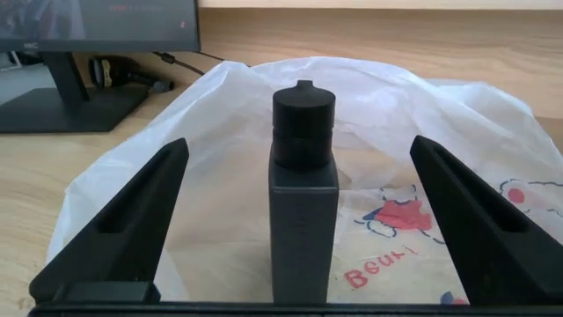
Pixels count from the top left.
**Question:** Measure the spot at 484,152 to the spot at 435,96, straight line. (in cm) Just the number.
**Answer:** 6.3

**Question:** Is it the spot at 46,203 or the spot at 435,96 that's farther from the camera?
**Answer:** spot at 46,203

**Question:** the depth at the spot at 247,13, in cm? Just the number.
**Answer:** 49.2

